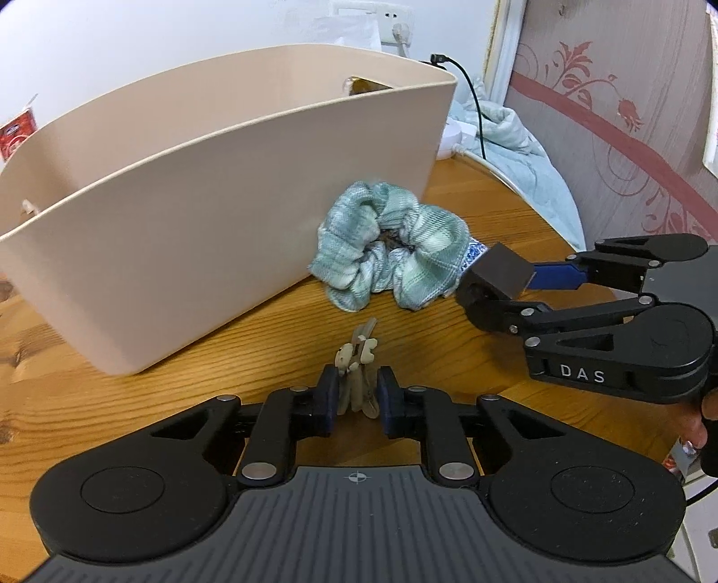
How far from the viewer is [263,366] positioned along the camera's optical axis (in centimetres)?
17.6

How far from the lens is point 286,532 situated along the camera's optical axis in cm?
4.4

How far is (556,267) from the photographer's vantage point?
0.617 feet

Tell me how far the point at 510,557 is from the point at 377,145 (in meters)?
0.175

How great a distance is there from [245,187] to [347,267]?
0.070 meters

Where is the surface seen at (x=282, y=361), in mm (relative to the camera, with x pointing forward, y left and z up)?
(179, 42, -37)

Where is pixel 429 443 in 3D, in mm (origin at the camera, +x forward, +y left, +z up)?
(72, -17, -35)

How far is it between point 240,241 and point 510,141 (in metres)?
0.585

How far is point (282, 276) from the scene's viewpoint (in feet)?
0.612

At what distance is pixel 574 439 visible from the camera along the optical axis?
0.063m

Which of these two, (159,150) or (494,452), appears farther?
(159,150)

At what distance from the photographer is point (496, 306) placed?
17.8 cm

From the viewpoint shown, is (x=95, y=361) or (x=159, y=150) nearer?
(x=95, y=361)

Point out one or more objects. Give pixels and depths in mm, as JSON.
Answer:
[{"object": "small beige hair clip", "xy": [357, 359], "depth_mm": 159}]

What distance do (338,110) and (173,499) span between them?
0.471ft

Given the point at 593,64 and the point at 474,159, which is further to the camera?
the point at 593,64

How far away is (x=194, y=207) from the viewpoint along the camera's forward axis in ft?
0.370

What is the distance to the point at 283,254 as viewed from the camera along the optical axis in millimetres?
173
